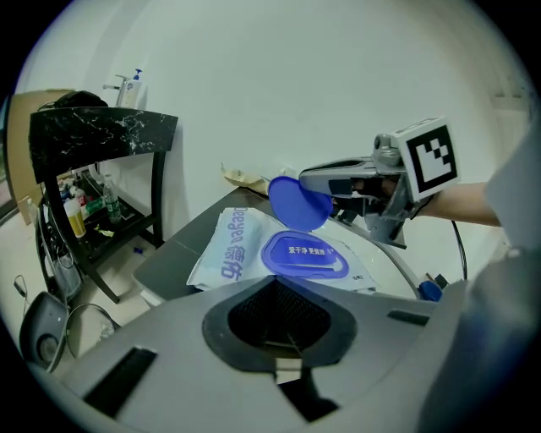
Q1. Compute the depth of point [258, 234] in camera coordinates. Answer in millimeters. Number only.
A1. 124

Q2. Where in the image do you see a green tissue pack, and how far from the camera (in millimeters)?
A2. No green tissue pack in this image.

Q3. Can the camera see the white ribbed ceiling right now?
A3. Nope.

